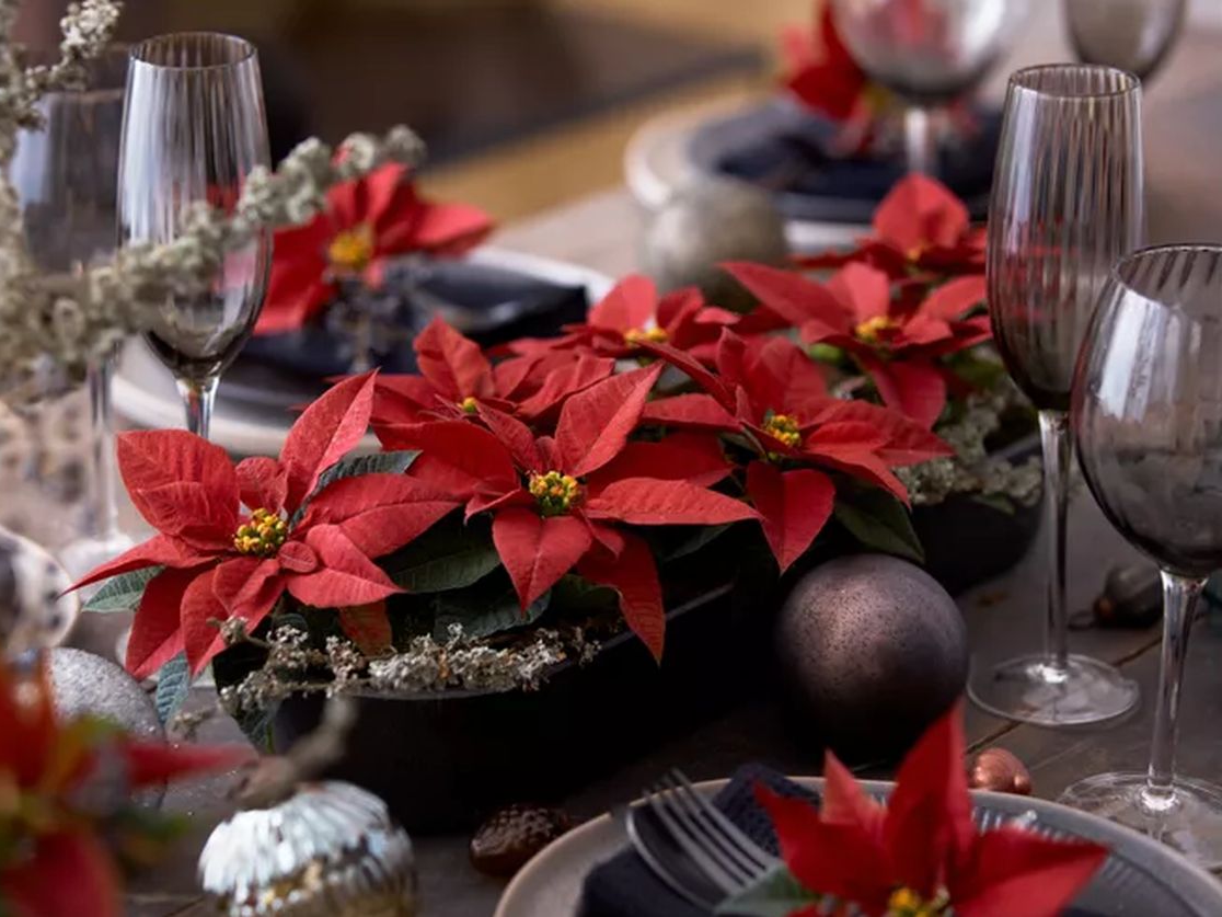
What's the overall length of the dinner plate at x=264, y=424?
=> around 22.5 cm
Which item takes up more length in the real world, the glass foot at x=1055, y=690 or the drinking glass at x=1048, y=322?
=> the drinking glass
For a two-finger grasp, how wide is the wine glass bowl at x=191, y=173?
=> around 5.8 cm
